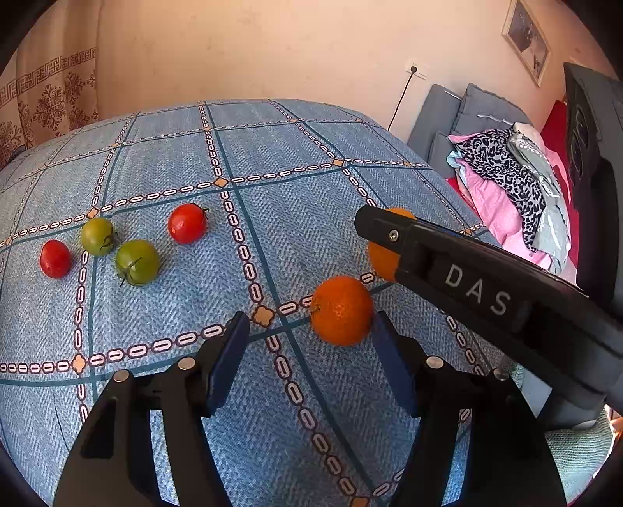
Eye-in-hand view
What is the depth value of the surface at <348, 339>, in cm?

11.7

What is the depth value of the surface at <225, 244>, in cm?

16.3

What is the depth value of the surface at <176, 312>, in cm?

12.5

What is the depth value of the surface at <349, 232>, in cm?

19.6

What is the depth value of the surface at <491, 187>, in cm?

96.7

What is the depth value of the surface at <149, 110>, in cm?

30.0

